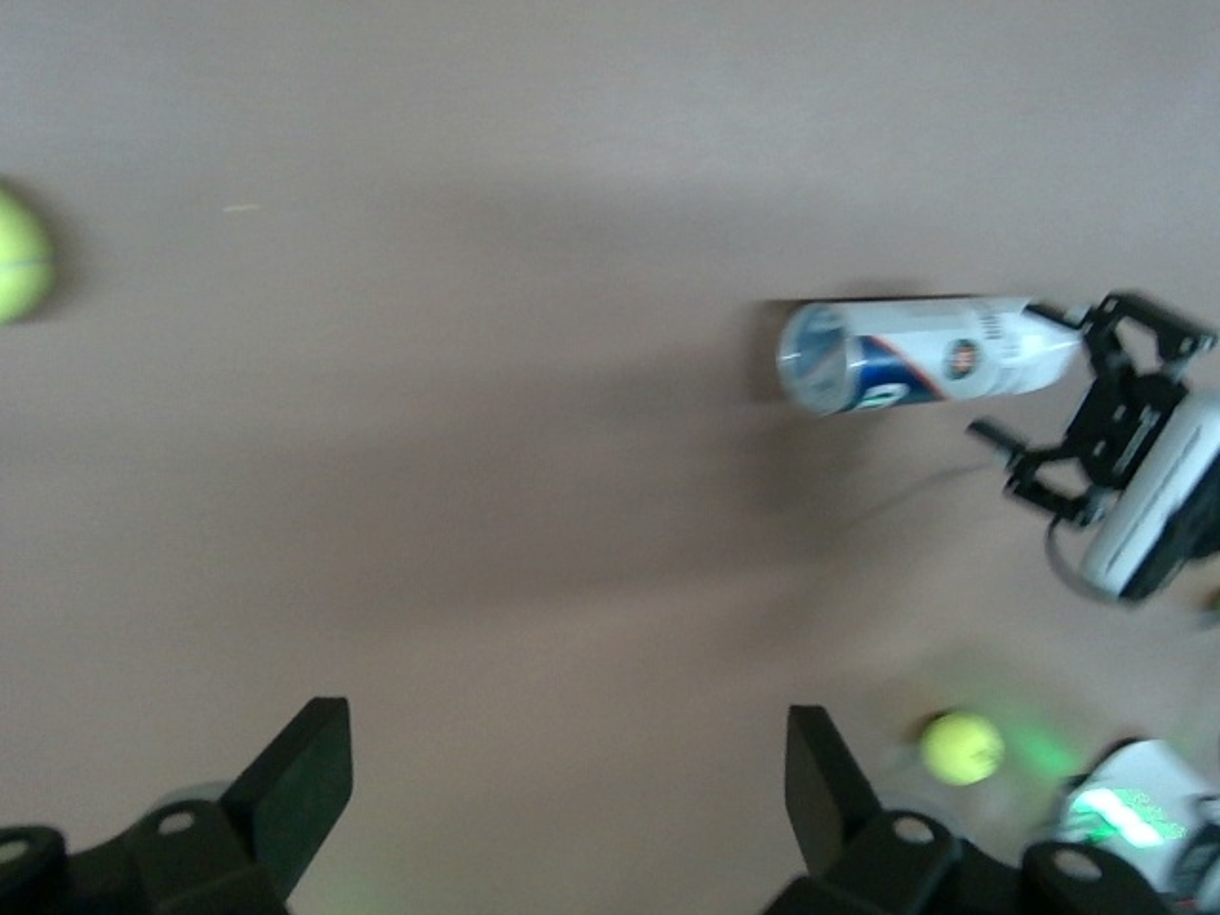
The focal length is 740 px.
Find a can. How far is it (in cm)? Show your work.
Pixel: (849, 357)
Opposite edges: (926, 300), (929, 401)
Size in the image = sqrt((929 - 926)^2 + (401 - 300)^2) = 101 px
Physical size: about 6.7 cm
Depth = focal length * physical size / size in the image = 740 * 6.7 / 101 = 49.1 cm
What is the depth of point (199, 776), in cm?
48.1
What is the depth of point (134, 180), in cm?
35.5
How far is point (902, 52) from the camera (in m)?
0.483
